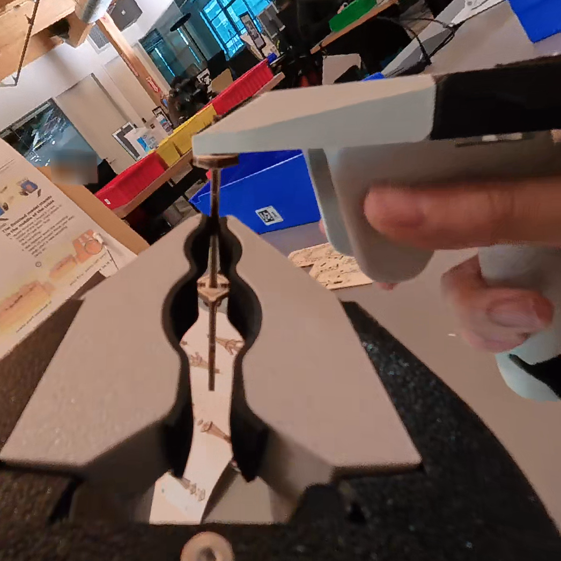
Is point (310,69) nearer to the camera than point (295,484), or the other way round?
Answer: From the camera's viewpoint, the closer of point (295,484) and point (310,69) is point (295,484).
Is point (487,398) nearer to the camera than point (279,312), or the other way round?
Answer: From the camera's viewpoint, the closer of point (279,312) and point (487,398) is point (279,312).
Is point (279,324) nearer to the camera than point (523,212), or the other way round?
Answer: From the camera's viewpoint, the closer of point (523,212) and point (279,324) is point (279,324).
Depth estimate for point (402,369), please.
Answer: The camera is separated from point (402,369) by 8.6 centimeters.
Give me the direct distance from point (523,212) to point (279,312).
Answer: distance from point (523,212) to point (279,312) is roughly 7.2 centimeters
